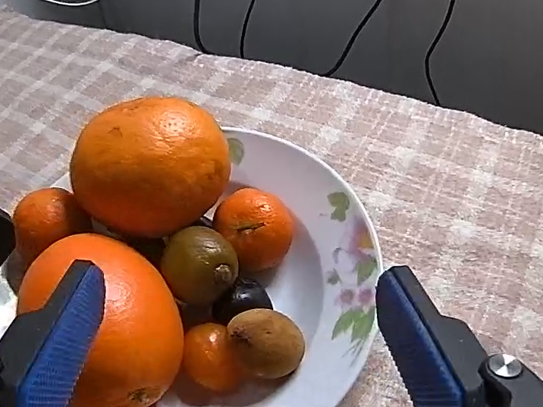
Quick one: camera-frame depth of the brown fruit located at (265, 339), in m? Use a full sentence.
The camera sees the brown fruit located at (265, 339) at a depth of 0.159 m.
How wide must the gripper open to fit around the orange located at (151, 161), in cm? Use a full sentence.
A grasp on the orange located at (151, 161) requires a jaw opening of about 6.9 cm.
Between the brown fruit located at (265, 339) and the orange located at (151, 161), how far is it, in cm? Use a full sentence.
As the crow flies, the orange located at (151, 161) to the brown fruit located at (265, 339) is 8.0 cm.
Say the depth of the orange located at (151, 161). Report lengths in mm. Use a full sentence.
From where the picture was taken, the orange located at (151, 161) is about 179 mm away.
